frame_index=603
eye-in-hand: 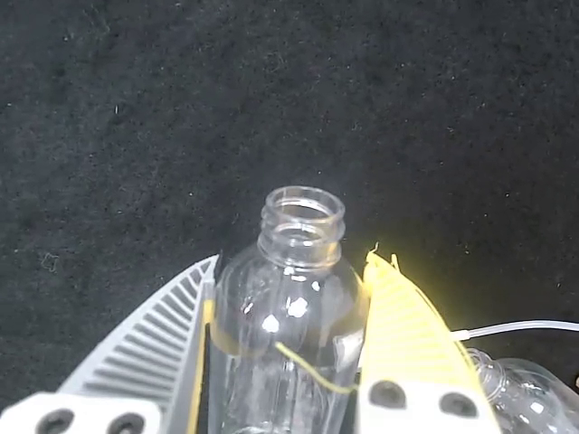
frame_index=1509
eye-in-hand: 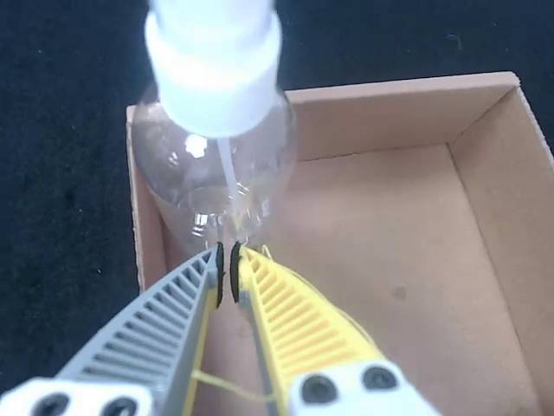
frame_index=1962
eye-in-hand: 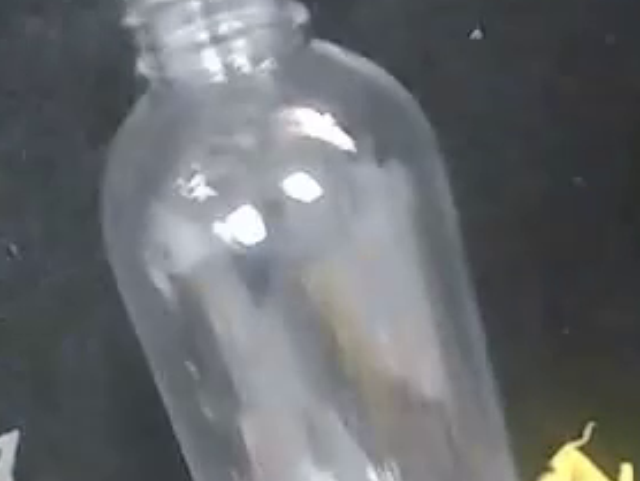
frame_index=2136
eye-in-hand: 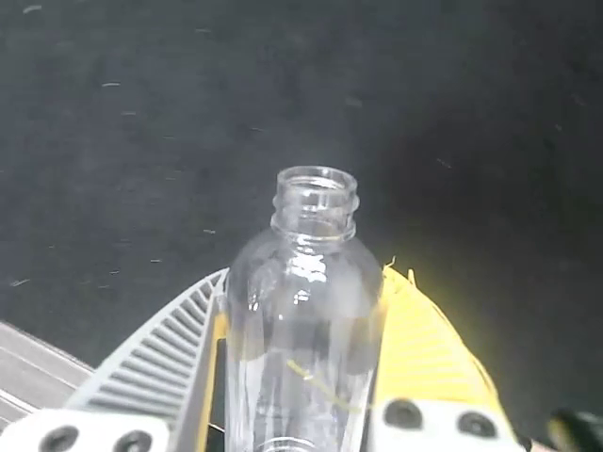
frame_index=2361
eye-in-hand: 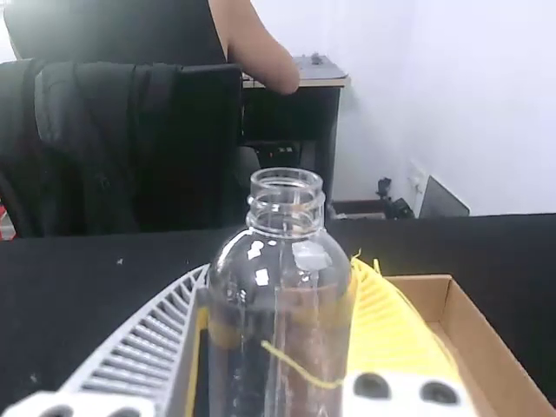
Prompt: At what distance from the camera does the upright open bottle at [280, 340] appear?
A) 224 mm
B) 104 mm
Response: B

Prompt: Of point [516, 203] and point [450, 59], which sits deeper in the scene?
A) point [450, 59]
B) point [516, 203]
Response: A

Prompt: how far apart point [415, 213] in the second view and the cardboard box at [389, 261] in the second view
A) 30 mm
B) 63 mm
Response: A

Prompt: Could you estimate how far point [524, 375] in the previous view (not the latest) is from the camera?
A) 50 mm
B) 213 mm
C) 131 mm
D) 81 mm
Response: B

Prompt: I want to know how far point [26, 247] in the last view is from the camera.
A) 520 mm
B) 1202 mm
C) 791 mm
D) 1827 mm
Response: A

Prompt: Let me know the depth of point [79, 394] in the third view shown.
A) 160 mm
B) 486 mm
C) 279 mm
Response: A

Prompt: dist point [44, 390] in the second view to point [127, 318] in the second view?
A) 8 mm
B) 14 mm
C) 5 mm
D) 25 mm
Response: D

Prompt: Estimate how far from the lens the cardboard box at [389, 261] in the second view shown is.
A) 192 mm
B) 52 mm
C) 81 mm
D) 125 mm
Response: A

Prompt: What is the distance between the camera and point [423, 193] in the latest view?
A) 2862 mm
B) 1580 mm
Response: B

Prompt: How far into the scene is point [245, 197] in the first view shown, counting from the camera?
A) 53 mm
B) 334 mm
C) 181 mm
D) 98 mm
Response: C

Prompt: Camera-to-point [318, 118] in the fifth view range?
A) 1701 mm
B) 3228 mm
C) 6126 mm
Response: A

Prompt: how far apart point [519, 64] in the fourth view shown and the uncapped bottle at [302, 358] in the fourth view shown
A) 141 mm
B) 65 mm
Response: A

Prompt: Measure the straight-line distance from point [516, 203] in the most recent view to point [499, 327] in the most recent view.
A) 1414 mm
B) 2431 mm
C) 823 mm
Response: C

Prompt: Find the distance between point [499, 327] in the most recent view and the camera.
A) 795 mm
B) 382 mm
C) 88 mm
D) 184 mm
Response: B

